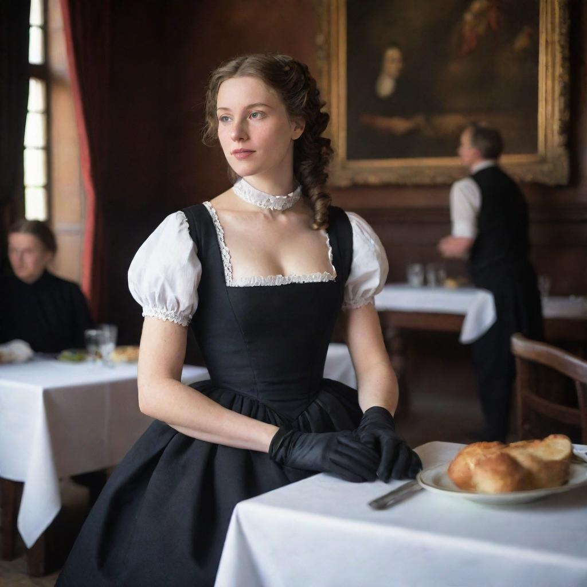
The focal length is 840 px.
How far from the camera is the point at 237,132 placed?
1550 mm

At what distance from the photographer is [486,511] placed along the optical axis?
110 centimetres

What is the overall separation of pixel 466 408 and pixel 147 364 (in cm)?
418

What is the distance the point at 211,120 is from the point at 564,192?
12.5ft

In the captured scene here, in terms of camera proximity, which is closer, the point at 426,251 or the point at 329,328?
the point at 329,328

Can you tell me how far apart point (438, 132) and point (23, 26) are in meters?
2.64

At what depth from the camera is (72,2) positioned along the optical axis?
17.6ft

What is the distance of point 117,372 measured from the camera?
3.04 meters

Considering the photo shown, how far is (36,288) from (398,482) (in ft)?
9.51

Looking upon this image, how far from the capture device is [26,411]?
2770 mm

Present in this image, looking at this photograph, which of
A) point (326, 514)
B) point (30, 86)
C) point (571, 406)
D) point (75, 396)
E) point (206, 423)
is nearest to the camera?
point (326, 514)

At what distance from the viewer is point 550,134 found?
504 centimetres

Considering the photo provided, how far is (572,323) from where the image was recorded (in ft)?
15.0

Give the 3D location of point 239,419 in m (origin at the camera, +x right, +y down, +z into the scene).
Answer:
(-0.09, 0.22, 1.45)

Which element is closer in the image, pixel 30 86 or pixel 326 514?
pixel 326 514

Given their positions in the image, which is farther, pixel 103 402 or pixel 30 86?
pixel 30 86

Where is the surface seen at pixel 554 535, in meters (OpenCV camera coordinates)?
(0.31, 0.29, 1.00)

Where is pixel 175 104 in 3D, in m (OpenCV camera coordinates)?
(-0.90, -1.44, 6.35)

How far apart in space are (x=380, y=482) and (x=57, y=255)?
4.82m

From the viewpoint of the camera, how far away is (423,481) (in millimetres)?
1172

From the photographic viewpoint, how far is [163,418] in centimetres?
150

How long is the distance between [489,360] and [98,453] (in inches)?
91.5

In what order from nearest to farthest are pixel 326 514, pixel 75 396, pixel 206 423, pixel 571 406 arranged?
pixel 326 514 < pixel 206 423 < pixel 75 396 < pixel 571 406
